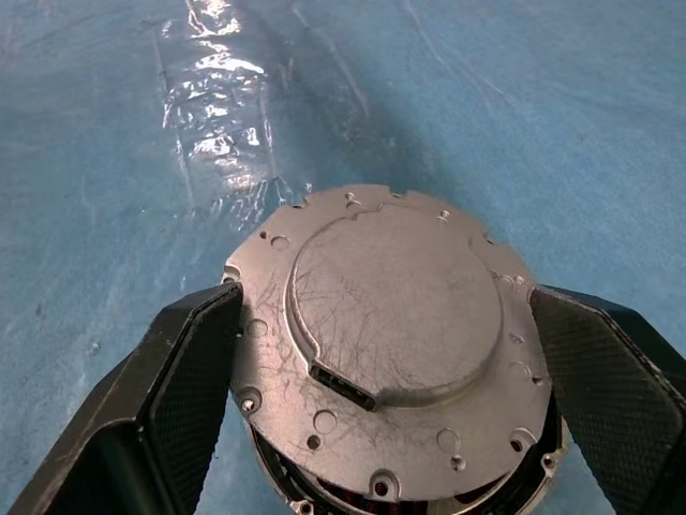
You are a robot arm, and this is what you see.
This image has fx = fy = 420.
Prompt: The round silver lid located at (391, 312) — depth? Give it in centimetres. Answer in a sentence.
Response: Measured from the camera, the round silver lid located at (391, 312) is 8.8cm away.

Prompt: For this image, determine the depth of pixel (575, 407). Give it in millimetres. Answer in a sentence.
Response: Pixel (575, 407) is at a depth of 80mm.

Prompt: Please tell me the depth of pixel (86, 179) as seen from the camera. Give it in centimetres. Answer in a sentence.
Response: Looking through the camera, pixel (86, 179) is about 21.8cm away.

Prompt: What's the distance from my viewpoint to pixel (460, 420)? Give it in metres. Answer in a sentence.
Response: Relative to the camera, pixel (460, 420) sits at a depth of 0.082m.

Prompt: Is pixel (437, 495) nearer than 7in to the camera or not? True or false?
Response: true

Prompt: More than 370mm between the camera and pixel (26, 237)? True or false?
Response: false

